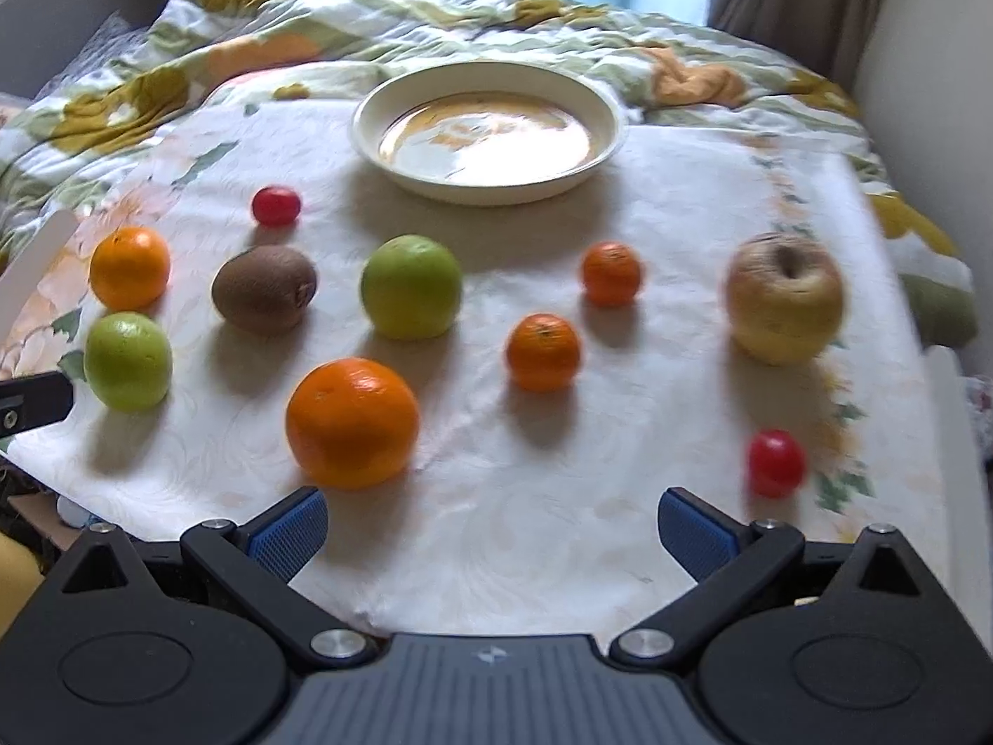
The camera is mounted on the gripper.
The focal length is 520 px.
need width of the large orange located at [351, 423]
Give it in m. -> ~0.055 m
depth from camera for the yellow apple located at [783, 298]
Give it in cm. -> ~21.9 cm
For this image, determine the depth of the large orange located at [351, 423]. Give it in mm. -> ~194 mm
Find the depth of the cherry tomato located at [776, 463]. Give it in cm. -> ~20.7 cm
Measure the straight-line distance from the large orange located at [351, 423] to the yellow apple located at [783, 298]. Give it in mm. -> ~201 mm
